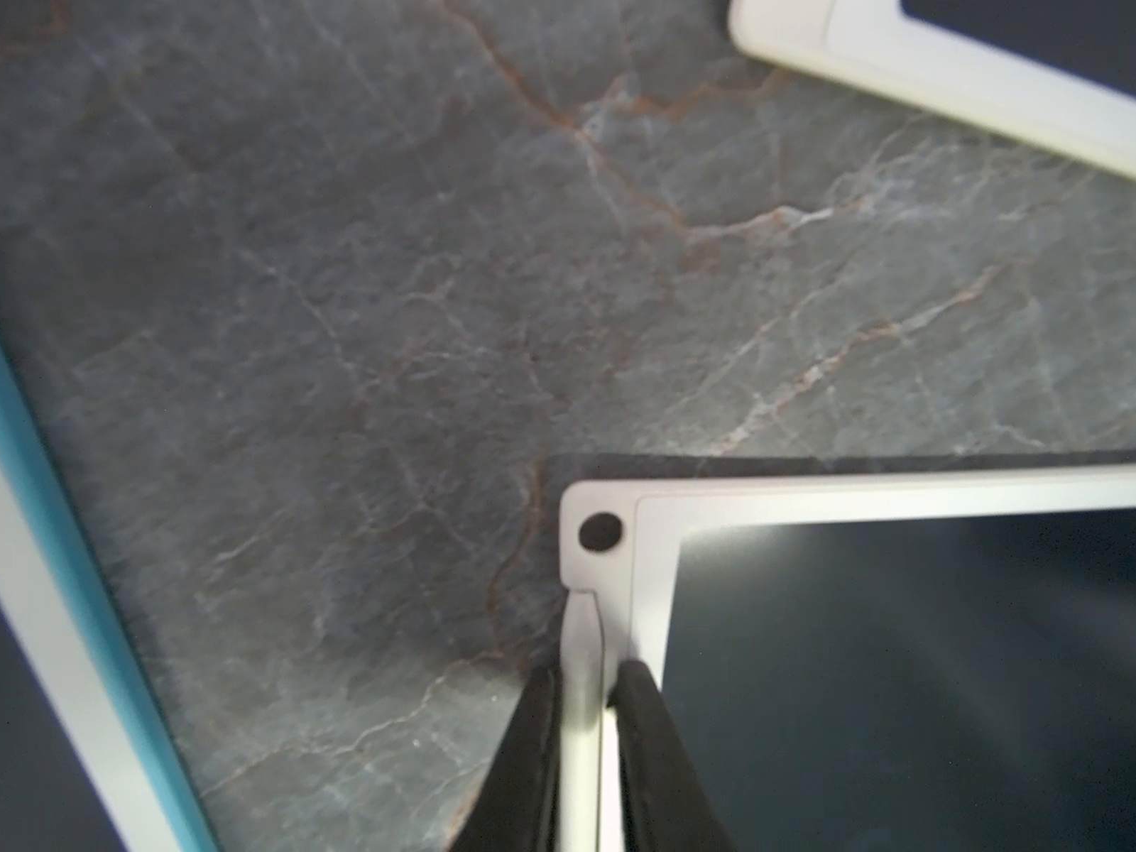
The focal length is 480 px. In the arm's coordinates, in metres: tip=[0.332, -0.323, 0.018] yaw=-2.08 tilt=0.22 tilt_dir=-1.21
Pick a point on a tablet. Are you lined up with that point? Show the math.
Tablet: at (1120, 84)
Where the gripper would land: (575, 689)
Offset right in the image ~ 0.084 m
Offset up in the image ~ 0.101 m
Image right, in the arm's axes = (cos(yaw), sin(yaw)) = (cos(-2.08), sin(-2.08)) = (-0.487, -0.873)
Image up, in the arm's axes = (-sin(yaw), cos(yaw)) = (0.873, -0.487)
Move = offset right * image right + offset up * image up = 0.084 * (-0.487, -0.873) + 0.101 * (0.873, -0.487) = (0.047, -0.123) m
New position = tip + move = (0.332, -0.323) + (0.047, -0.123) = (0.379, -0.446) m
Distance to move = sqrt(0.047**2 + (-0.123)**2) = 0.132 m
Lined up (within 0.02 m)? 0.132 >= 0.02, so no
